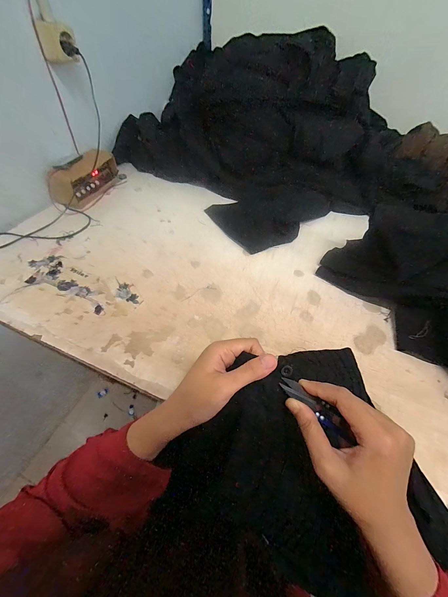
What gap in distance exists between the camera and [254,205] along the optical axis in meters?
0.68

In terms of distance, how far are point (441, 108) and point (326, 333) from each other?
102.4cm

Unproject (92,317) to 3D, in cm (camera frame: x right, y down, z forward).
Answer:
(-24.3, 3.6, 44.7)

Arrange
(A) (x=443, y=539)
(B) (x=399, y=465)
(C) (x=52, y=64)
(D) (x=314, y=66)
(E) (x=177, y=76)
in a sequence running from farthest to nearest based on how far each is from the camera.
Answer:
1. (E) (x=177, y=76)
2. (D) (x=314, y=66)
3. (C) (x=52, y=64)
4. (A) (x=443, y=539)
5. (B) (x=399, y=465)

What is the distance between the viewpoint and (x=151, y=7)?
70.8cm

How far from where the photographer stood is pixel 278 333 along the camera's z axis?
44.7cm

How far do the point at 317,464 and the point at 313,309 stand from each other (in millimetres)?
329

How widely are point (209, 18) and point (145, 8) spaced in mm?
379

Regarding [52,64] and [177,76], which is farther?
[177,76]

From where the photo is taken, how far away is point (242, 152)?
0.71 m

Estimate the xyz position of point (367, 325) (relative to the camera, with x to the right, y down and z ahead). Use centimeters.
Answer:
(27.8, 5.3, 46.8)

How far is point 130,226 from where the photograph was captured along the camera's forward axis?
2.011ft

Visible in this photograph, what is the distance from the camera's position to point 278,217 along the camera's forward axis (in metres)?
0.67

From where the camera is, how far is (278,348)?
0.43 metres

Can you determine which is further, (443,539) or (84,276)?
(84,276)

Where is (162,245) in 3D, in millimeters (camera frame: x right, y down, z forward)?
(-145, -127, 577)

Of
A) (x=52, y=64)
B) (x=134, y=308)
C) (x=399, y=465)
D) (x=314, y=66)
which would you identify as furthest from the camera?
(x=314, y=66)

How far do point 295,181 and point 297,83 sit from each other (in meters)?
0.29

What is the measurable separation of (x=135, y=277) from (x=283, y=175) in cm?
51.0

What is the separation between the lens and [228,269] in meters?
0.55

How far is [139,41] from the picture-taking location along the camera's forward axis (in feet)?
2.36

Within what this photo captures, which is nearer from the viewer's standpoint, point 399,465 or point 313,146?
point 399,465

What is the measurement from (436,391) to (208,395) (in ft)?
1.34
